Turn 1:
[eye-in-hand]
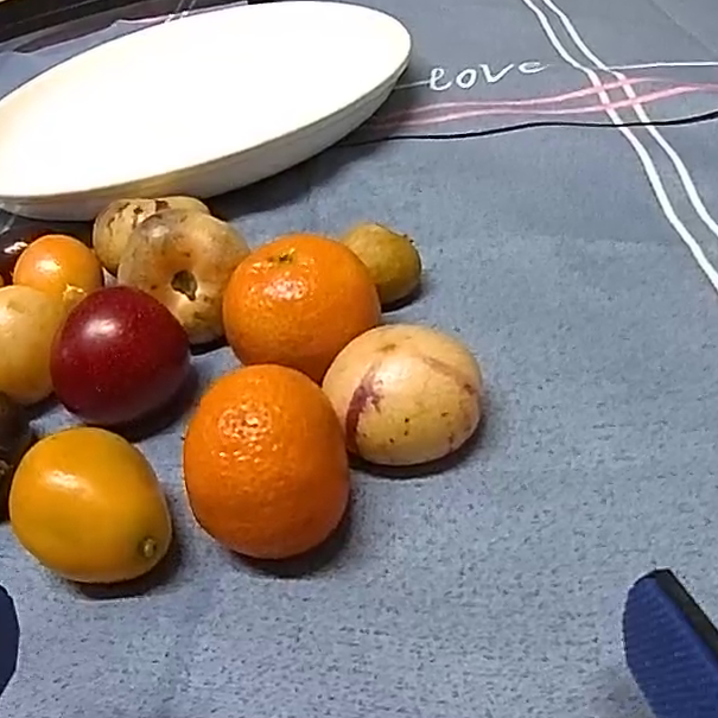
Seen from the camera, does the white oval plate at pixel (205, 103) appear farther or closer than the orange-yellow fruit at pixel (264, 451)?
farther

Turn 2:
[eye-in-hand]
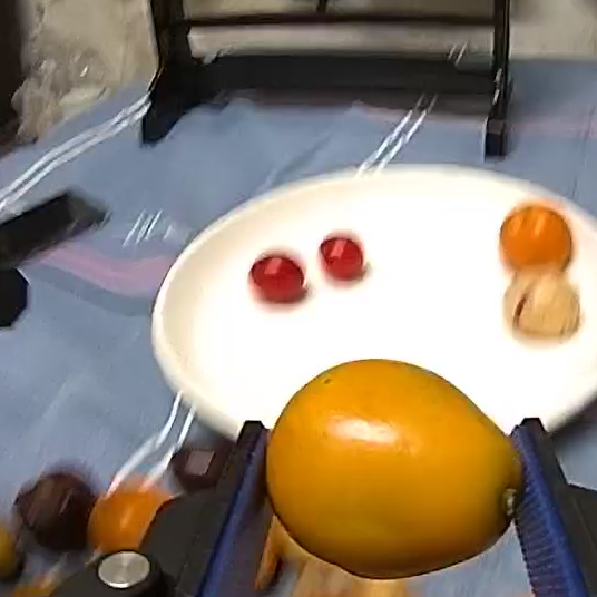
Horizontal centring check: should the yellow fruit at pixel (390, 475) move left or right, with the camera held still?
left

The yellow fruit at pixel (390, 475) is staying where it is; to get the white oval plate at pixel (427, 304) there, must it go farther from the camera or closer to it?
closer

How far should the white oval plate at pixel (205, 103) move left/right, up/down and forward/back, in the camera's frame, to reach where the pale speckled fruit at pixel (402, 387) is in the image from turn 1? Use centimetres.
right: 8.8, down: 15.9, back: 22.5

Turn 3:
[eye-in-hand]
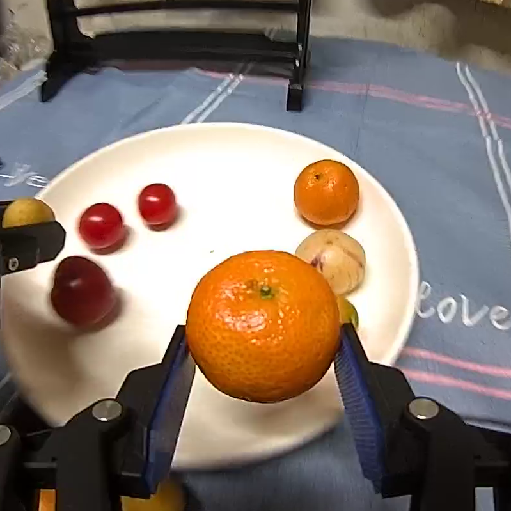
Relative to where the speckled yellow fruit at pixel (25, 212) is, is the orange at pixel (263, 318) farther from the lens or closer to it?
closer

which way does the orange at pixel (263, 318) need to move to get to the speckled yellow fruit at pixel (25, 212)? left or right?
left

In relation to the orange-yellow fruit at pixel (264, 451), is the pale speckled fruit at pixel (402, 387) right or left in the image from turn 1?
right

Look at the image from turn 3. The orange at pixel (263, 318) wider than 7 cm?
no

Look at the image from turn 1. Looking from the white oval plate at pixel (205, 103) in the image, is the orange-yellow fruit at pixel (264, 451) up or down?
down

